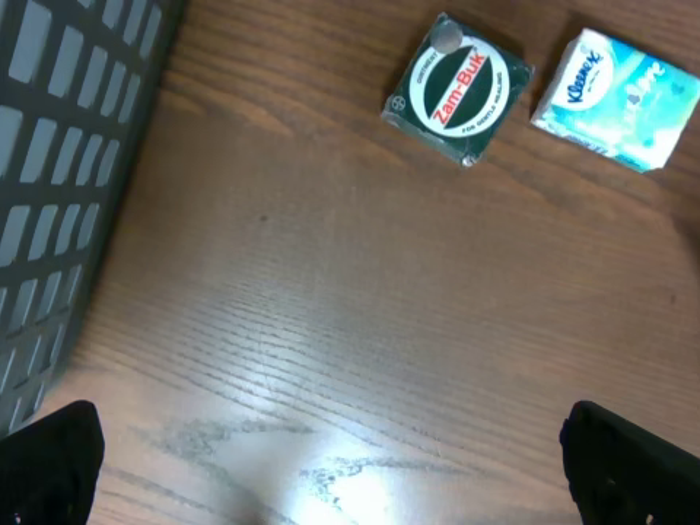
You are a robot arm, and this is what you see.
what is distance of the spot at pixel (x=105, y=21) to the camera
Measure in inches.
7.6in
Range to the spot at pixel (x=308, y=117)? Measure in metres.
0.296m
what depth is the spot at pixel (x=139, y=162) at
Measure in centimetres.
29.9cm
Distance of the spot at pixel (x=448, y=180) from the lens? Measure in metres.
0.299m
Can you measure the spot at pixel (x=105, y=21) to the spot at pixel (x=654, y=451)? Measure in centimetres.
23.2cm
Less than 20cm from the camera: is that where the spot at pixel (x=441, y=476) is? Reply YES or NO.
NO
